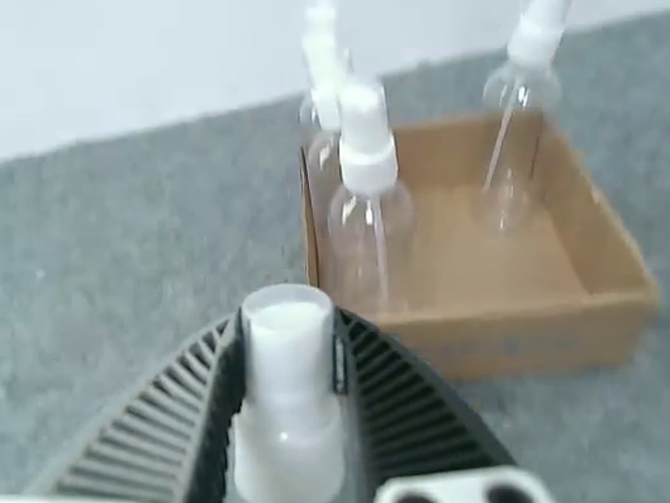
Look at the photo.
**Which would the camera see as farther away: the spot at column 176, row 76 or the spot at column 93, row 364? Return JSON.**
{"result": "spot at column 176, row 76"}

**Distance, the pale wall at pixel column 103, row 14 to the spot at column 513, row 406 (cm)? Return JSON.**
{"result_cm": 42.4}

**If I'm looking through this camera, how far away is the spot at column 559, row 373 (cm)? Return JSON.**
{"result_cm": 29.9}

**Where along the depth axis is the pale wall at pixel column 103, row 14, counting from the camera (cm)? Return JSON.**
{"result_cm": 45.9}

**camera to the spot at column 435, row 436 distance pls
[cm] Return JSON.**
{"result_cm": 8.7}

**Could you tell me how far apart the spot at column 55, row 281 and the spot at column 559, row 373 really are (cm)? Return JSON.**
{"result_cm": 33.2}

